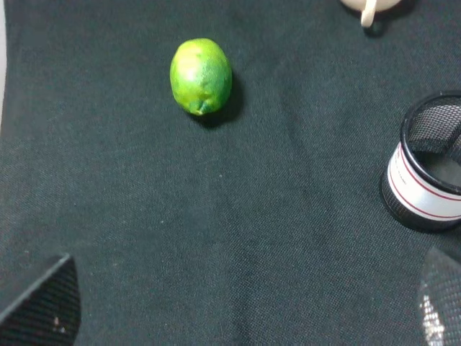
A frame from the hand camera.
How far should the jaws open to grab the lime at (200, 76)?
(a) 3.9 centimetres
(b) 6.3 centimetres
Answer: b
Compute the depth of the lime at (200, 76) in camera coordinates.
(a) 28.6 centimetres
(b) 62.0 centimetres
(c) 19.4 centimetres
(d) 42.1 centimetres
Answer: d
